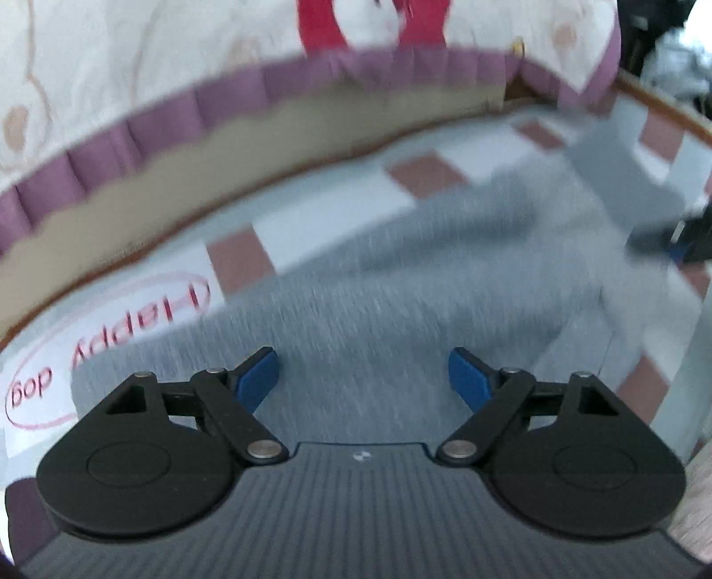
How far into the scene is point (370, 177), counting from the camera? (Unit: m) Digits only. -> 0.341
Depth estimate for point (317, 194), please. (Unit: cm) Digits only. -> 32.5
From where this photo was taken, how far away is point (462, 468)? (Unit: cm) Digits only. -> 6.0
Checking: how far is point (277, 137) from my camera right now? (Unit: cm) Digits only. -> 30.5
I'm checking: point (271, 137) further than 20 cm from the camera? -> Yes
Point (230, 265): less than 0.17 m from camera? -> No
